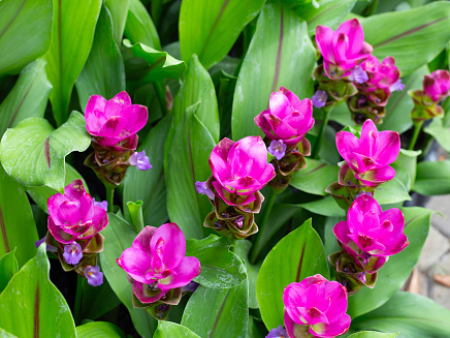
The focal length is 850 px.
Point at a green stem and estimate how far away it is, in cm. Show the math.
Location: (262, 225)
Endpoints: (251, 263), (272, 190)
Apparent span = sqrt((272 - 251)^2 + (263 - 190)^2) = 76 px
True span: about 9.5 cm
Distance = focal length * true span / apparent span = 850 * 9.5 / 76 = 106.2 cm
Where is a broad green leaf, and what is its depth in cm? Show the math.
Location: (187, 173)
Endpoints: (188, 237), (189, 106)
Apparent span = sqrt((189 - 188)^2 + (237 - 106)^2) = 131 px
True span: about 15.3 cm
Distance = focal length * true span / apparent span = 850 * 15.3 / 131 = 99.3 cm
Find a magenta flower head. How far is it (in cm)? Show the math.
Location: (158, 263)
Endpoints: (134, 294), (182, 232)
Apparent span = sqrt((182 - 134)^2 + (294 - 232)^2) = 78 px
True span: about 7.7 cm
Distance = focal length * true span / apparent span = 850 * 7.7 / 78 = 83.9 cm
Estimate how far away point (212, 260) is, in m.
0.92
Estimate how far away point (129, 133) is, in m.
0.89
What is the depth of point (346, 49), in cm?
98.0
